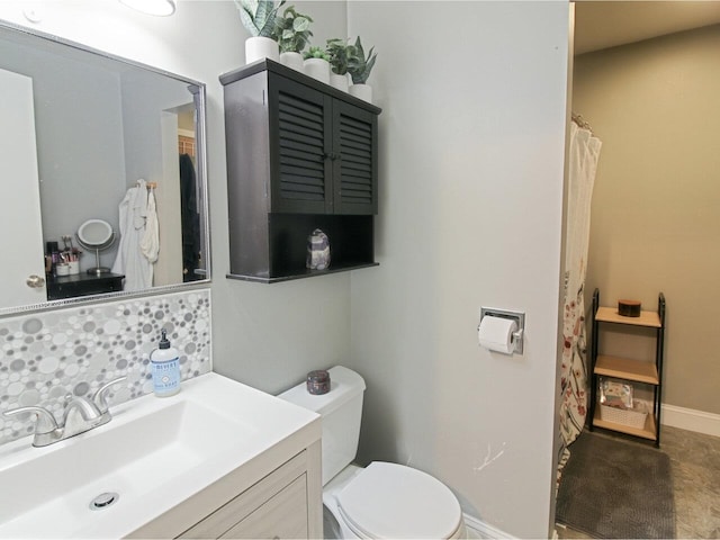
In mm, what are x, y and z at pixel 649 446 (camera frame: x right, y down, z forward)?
(1754, 1066, 2379)

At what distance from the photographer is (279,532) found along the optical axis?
0.96m

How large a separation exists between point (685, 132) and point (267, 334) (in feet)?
8.99

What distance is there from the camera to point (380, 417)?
1918mm

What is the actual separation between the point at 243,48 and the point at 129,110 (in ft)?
1.61

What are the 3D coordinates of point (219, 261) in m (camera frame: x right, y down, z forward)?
(-0.48, -0.03, 1.36)

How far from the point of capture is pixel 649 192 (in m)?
2.54

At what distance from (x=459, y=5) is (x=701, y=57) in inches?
73.0

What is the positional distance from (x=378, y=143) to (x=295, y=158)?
1.80ft

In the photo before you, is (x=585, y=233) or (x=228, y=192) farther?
(x=585, y=233)

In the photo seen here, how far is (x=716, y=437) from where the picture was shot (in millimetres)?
2445

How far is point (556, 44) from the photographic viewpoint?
1329mm

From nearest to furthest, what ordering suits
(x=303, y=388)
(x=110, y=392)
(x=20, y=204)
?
(x=20, y=204) → (x=110, y=392) → (x=303, y=388)

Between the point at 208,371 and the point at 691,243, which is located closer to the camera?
the point at 208,371

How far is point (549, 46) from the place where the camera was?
1341mm

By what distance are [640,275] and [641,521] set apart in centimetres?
150

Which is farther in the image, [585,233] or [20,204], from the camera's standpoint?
[585,233]

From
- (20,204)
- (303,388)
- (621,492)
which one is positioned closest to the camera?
(20,204)

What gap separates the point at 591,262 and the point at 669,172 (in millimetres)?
713

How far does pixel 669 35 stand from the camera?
2406 millimetres

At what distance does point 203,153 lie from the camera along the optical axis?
4.18ft

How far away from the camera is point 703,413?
2.49 m

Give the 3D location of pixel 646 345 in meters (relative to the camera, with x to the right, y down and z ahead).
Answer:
(1.91, 0.51, 2.62)
